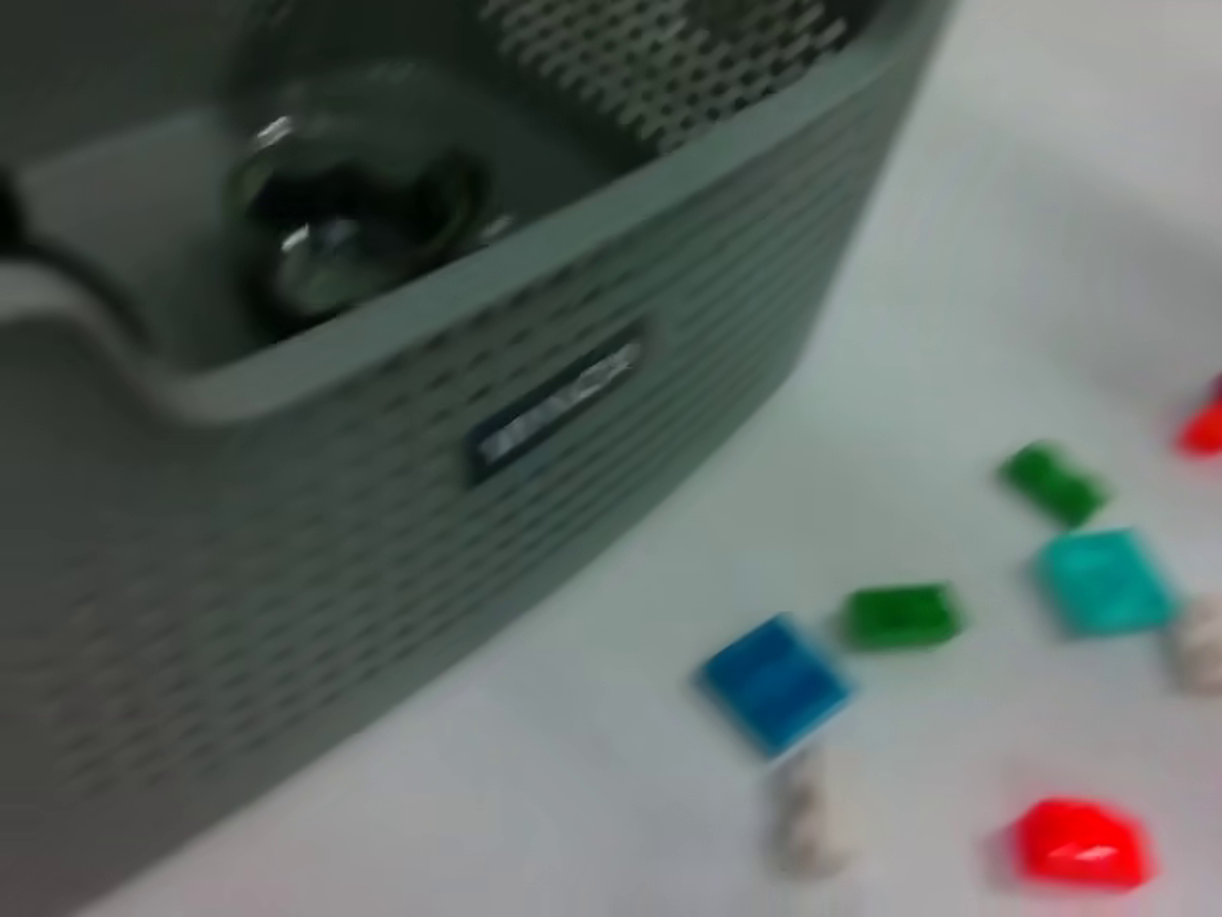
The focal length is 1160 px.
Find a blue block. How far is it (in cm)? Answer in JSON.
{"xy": [778, 686], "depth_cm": 33.2}
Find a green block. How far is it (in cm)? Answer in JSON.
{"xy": [909, 616], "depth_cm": 35.2}
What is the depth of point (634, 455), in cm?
32.0
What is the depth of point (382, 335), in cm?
19.4
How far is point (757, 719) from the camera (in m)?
0.326
